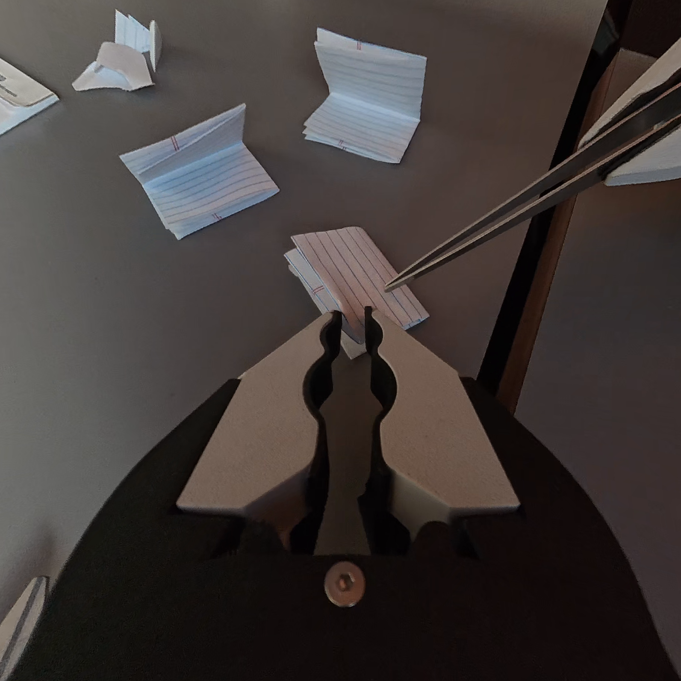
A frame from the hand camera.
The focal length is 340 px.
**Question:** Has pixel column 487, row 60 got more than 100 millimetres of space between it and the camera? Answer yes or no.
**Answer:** Yes

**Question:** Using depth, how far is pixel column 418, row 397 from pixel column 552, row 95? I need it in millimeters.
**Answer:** 278 millimetres

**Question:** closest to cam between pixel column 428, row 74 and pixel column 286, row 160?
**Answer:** Pixel column 286, row 160

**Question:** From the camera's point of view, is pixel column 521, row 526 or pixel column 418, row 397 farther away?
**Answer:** Pixel column 418, row 397

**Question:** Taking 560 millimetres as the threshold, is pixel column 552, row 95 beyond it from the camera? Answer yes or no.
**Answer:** No

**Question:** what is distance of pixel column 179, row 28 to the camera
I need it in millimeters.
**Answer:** 268 millimetres

